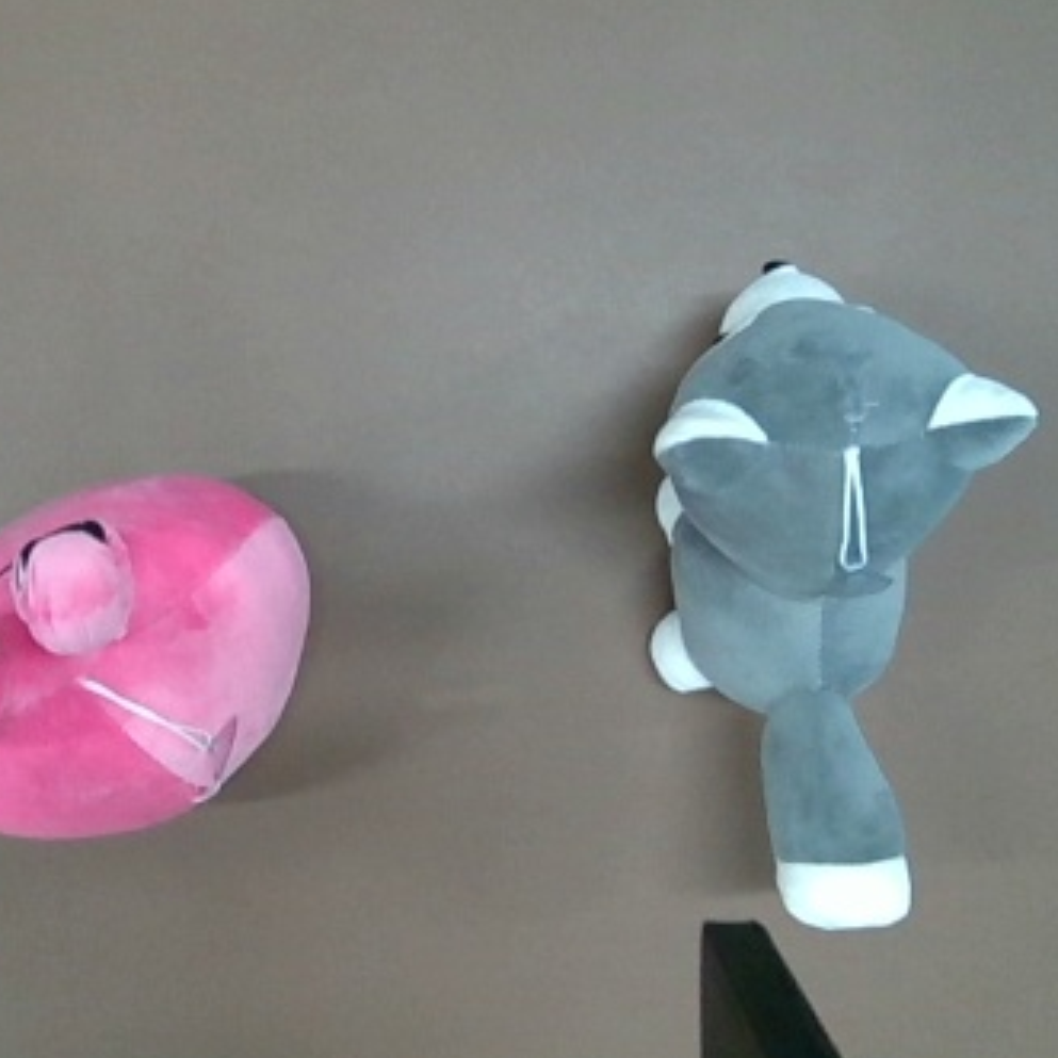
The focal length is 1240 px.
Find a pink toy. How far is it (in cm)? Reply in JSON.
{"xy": [97, 666], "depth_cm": 46.6}
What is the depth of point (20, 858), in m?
0.63
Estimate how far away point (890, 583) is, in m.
0.49
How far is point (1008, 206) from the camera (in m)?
0.59
